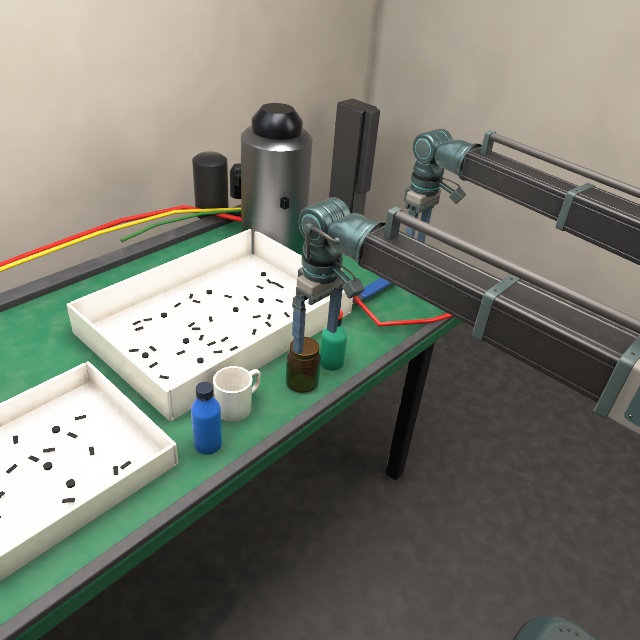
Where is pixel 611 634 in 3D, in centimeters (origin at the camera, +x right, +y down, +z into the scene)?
(83.9, 90.5, 170.4)

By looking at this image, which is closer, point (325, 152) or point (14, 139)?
point (14, 139)

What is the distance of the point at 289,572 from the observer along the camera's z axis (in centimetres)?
178.5

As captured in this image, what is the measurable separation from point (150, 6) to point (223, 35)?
0.301 metres

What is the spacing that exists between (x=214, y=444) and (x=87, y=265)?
763 millimetres

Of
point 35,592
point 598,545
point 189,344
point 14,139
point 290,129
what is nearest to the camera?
point 35,592

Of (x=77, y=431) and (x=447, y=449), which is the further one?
(x=447, y=449)

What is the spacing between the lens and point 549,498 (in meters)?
2.070

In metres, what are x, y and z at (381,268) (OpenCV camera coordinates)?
(0.091, -0.076, 0.874)

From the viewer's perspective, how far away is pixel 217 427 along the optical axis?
1143 millimetres

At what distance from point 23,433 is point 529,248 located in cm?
206.4

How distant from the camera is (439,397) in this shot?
7.989 ft

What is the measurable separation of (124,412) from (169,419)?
9.5 cm

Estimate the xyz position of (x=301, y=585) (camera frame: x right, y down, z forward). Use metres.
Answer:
(-0.055, 0.787, 1.756)

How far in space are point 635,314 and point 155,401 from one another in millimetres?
1918

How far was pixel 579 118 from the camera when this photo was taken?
2.165 m

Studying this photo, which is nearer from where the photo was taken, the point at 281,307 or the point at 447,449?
the point at 281,307

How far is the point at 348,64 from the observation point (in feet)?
8.457

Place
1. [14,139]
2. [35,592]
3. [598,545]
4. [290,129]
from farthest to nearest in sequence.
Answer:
[598,545] > [14,139] > [290,129] > [35,592]

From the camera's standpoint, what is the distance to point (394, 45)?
2.569 metres

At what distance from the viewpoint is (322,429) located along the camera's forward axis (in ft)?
7.385

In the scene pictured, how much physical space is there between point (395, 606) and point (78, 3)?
6.360 feet

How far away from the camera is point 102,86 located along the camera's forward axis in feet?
5.956
